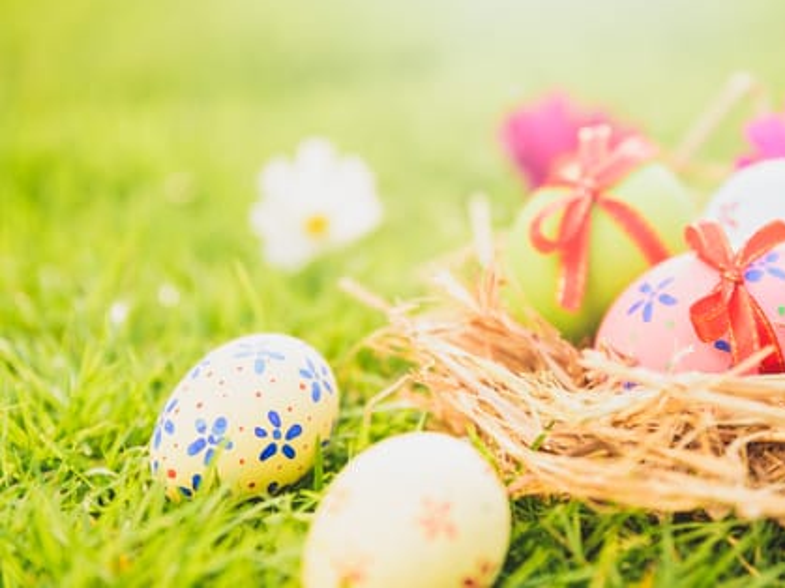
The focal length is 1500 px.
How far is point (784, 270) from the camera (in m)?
0.373
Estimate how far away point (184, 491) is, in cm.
35.7
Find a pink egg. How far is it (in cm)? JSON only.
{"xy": [692, 279], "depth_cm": 37.2}
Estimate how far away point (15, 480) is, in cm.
37.4
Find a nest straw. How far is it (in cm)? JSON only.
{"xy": [703, 416], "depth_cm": 33.9}
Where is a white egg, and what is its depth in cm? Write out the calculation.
Position in the image: (246, 418)
Edges: (152, 470), (330, 369)
Size in the image = sqrt((330 - 152)**2 + (470 - 369)**2) = 205 px
Actual size ~ 4.9 cm
Distance from the camera = focal length * actual size / size in the image = 1500 * 4.9 / 205 = 35.9 cm
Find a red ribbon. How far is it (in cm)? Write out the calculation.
Position in the image: (583, 203)
Edges: (562, 306), (609, 130)
Size in the image = sqrt((609 - 562)**2 + (306 - 130)**2) = 182 px
Actual size ~ 5.0 cm
Distance from the camera = focal length * actual size / size in the image = 1500 * 5.0 / 182 = 41.2 cm
